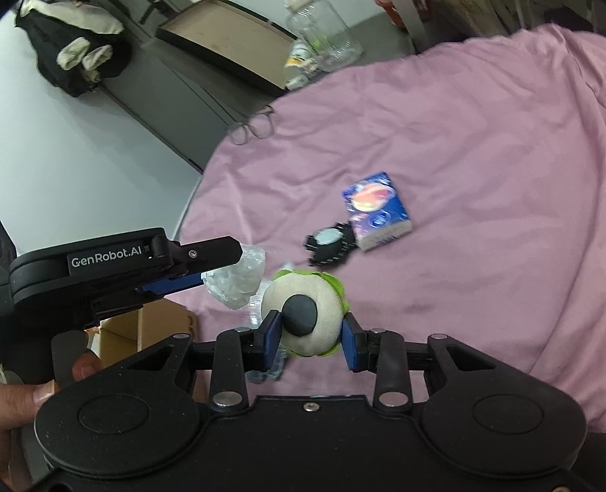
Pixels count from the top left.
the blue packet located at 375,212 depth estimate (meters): 0.26
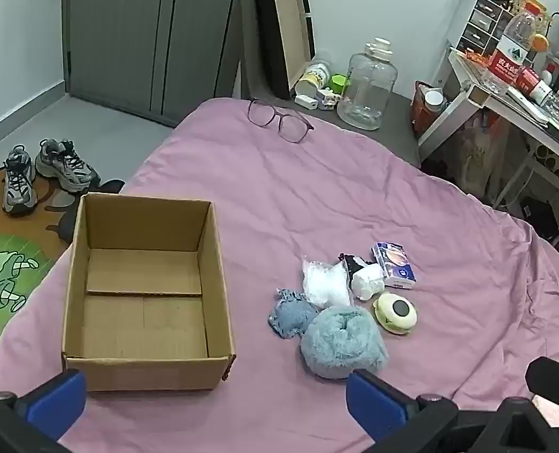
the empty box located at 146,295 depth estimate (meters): 0.45
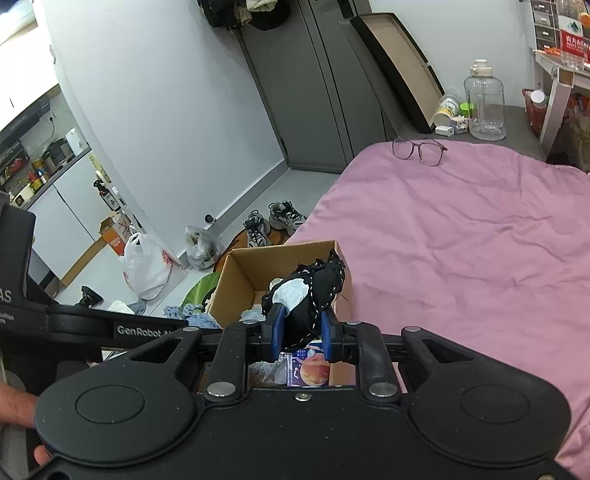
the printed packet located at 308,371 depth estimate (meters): 0.26
